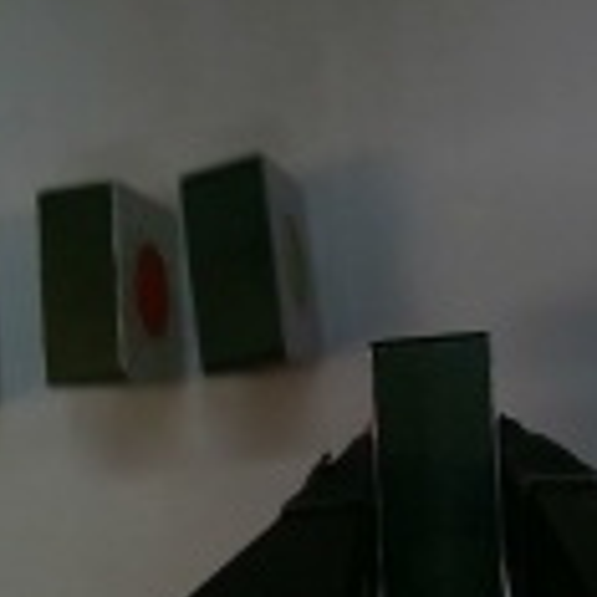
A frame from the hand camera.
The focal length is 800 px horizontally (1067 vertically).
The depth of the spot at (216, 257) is 201 millimeters.
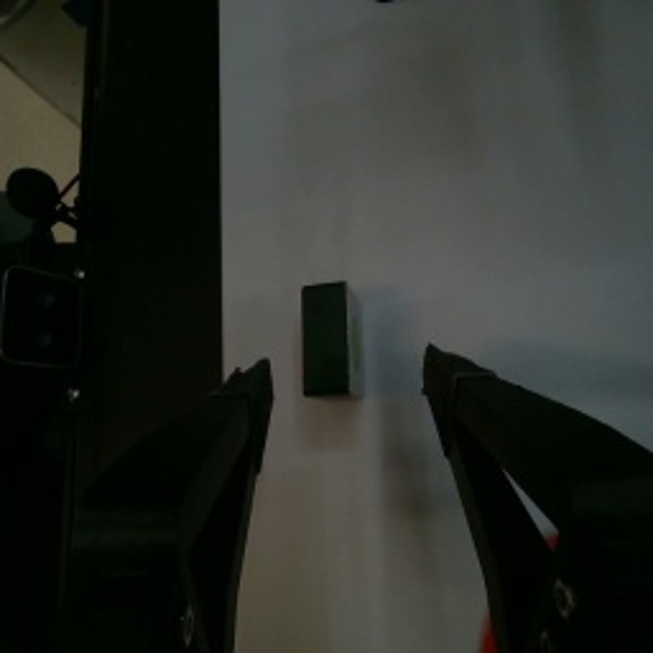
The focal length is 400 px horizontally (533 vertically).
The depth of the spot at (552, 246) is 187 millimeters.
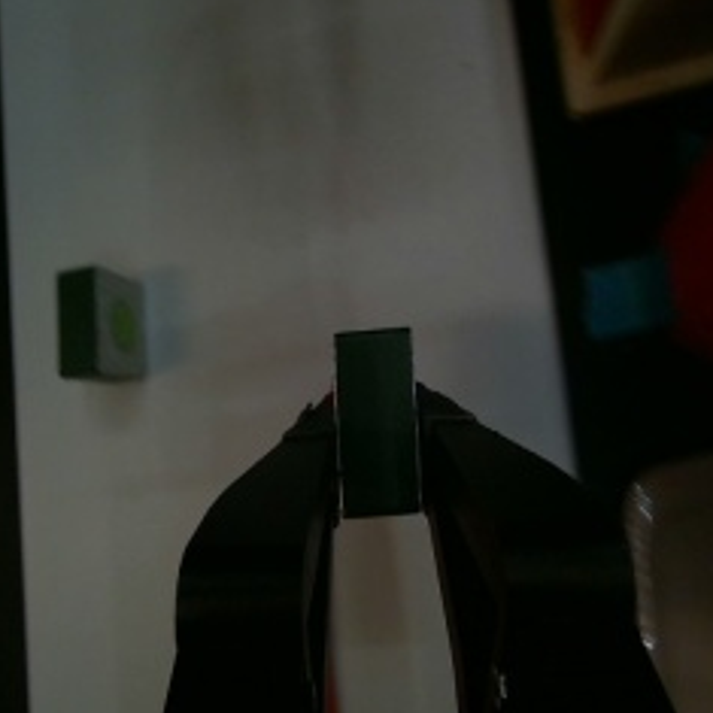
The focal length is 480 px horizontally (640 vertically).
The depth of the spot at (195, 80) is 243 millimeters.
